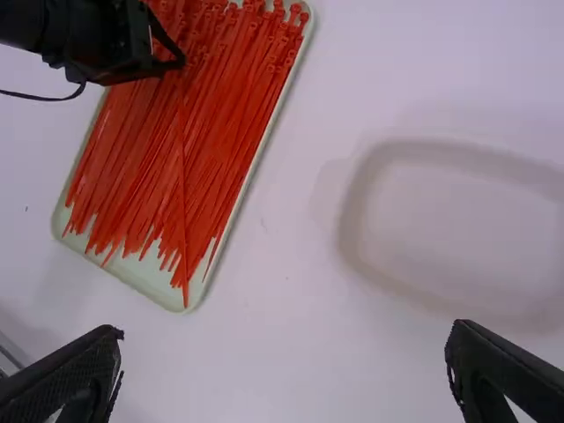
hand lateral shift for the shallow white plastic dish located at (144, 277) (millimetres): 166 to the left
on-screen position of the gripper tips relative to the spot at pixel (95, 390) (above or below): above
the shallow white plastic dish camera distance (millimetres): 407
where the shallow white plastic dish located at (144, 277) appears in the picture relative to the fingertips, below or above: above
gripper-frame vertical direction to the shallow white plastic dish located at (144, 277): down
